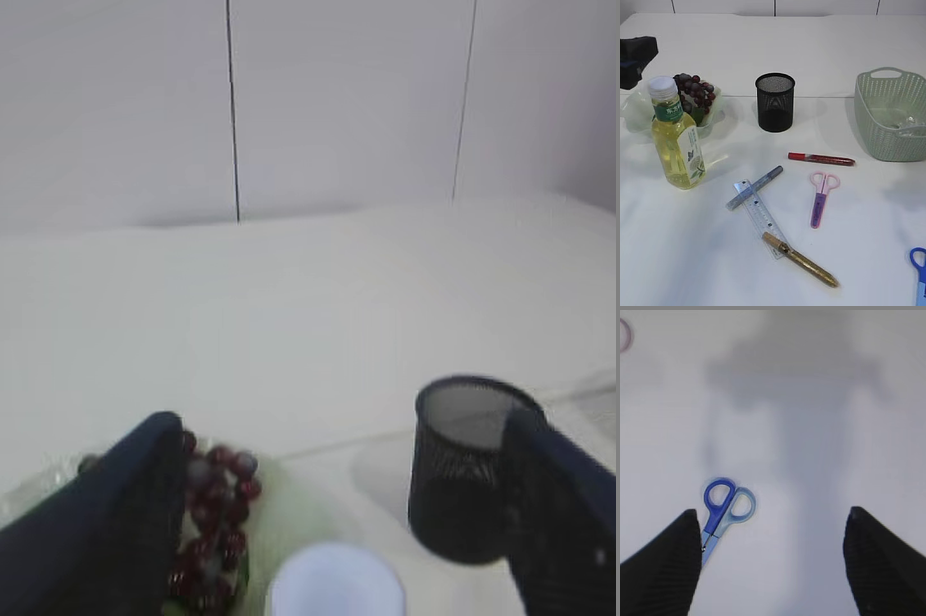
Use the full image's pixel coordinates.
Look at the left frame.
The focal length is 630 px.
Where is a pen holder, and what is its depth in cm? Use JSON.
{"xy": [463, 468], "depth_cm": 39.8}
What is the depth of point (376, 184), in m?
1.02
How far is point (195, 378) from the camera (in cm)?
60.6
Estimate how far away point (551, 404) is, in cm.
57.8
